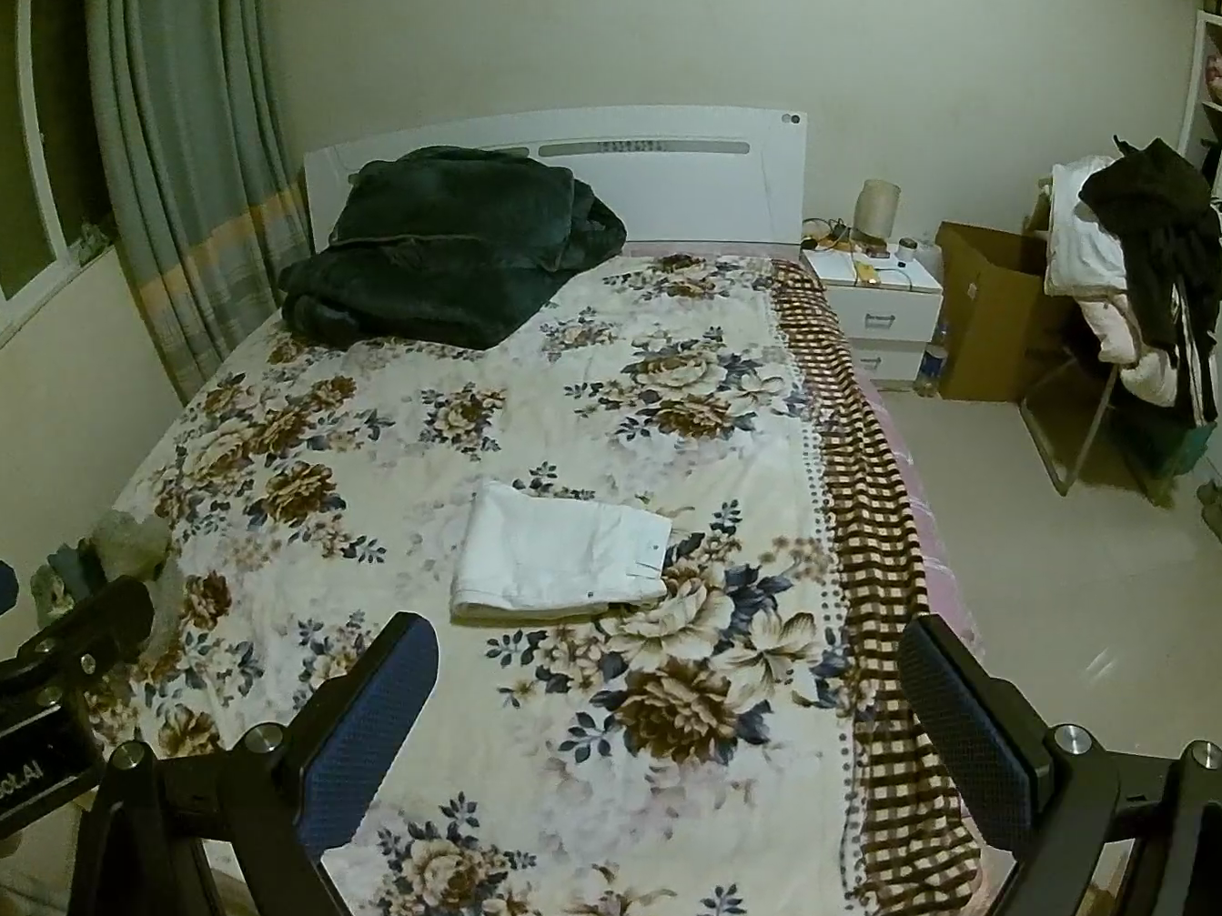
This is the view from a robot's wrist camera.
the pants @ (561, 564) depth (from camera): 0.729 meters
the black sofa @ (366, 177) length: not visible
